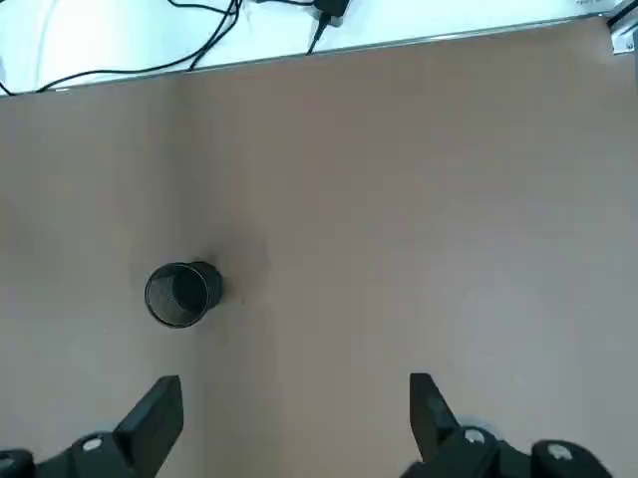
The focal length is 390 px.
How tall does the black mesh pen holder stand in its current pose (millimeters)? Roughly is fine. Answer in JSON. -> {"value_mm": 82}
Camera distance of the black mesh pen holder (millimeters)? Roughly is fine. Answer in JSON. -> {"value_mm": 608}
